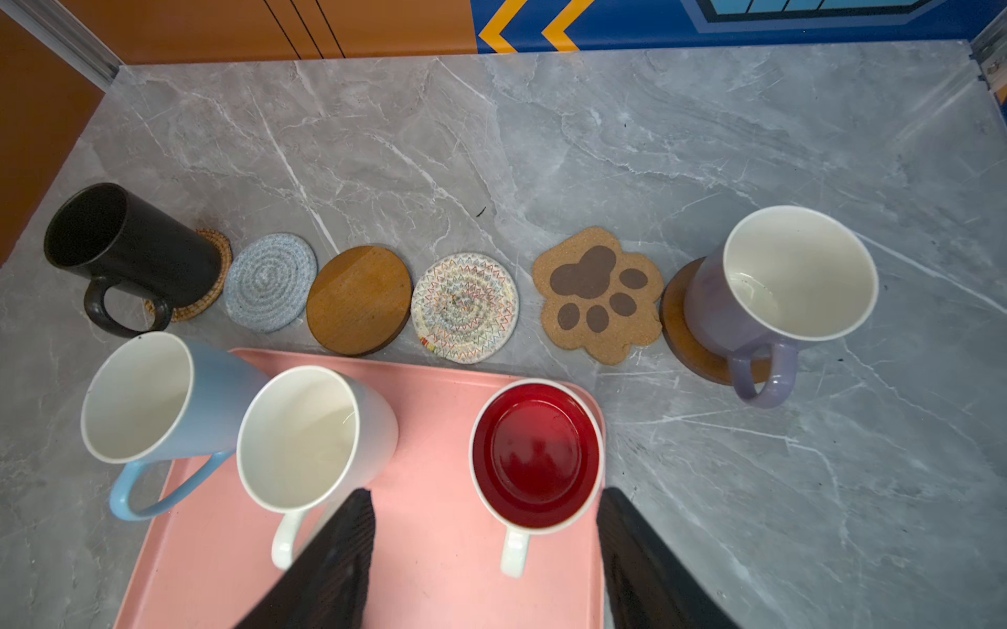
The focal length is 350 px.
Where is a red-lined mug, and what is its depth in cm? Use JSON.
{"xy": [536, 444], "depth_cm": 29.2}
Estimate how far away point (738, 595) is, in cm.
25.1
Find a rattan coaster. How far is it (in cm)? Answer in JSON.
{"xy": [183, 313], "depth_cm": 38.4}
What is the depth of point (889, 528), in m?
0.25
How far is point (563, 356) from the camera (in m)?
0.32
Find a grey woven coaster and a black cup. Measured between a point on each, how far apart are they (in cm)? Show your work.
Grey woven coaster: at (274, 269), depth ≈ 38.4 cm
Black cup: at (134, 250), depth ≈ 31.5 cm
Difference in the image plane ≈ 8.3 cm
Depth difference = 38.4 − 31.5 = 6.9 cm
Total distance = √(difference in the image plane² + depth difference²) = √(8.3² + 6.9²) = 10.8 cm
